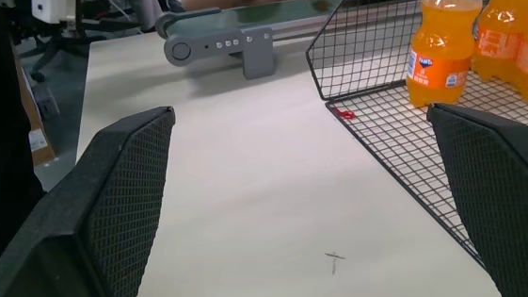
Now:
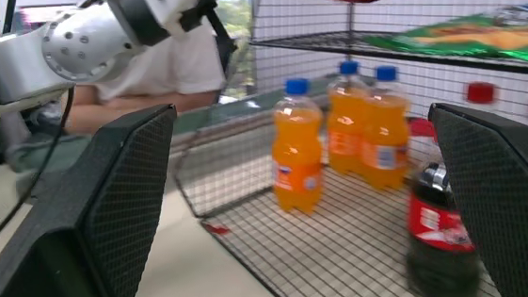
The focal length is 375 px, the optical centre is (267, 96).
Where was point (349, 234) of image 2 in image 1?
hidden
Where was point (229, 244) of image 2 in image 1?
[354, 129]
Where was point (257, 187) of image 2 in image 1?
[387, 79]
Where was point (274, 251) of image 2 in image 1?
[400, 142]
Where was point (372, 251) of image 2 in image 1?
hidden
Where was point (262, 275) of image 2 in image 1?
[387, 162]
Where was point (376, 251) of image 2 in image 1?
hidden
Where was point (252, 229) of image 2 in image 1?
[379, 119]
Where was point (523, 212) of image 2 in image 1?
on the gripper
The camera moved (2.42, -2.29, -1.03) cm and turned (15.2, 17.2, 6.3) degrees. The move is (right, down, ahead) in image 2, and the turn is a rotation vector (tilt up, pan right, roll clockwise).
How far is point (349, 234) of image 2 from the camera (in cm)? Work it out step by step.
Match in image 1: hidden, so can't triangulate
Estimated depth ≈ 42.2 cm
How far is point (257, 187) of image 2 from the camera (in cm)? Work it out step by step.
Match in image 1: (387, 79)
Lens distortion: small
Without the rotation = (387, 79) rotated by (-15.2, -17.2, -6.3) degrees = (274, 172)
Disparity in x = 274 − 257 = 17 px
Pixels from centre = 274 − 267 = 7 px
Depth = (focal length × move right − pixels from centre × move ahead) / disparity = (375 × 2.42 − 7 × (-1.03)) / 17 = (907.5 − (-7.21)) / 17 = 914.71 / 17 = 53.8 cm
